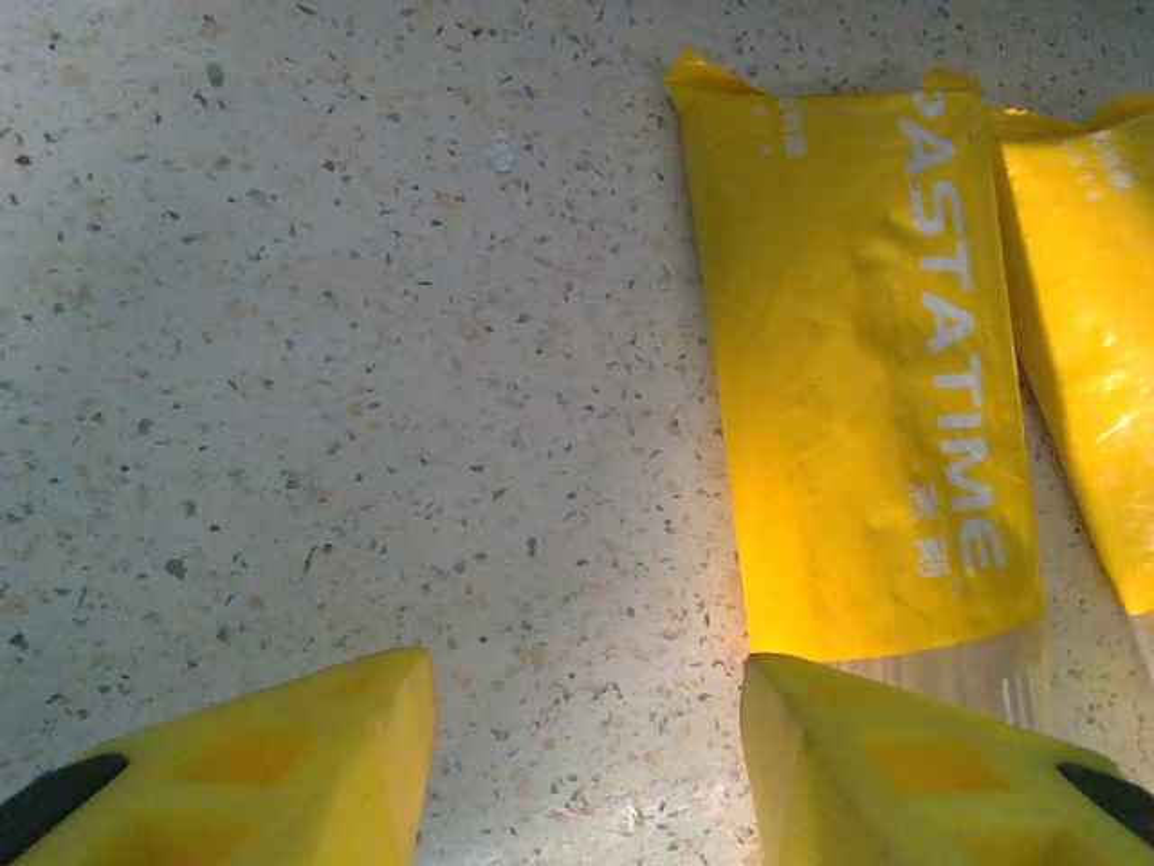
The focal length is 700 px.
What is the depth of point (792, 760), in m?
0.072
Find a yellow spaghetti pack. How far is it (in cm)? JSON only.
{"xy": [848, 211], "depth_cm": 17.2}
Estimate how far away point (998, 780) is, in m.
0.061
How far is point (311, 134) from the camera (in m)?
0.157
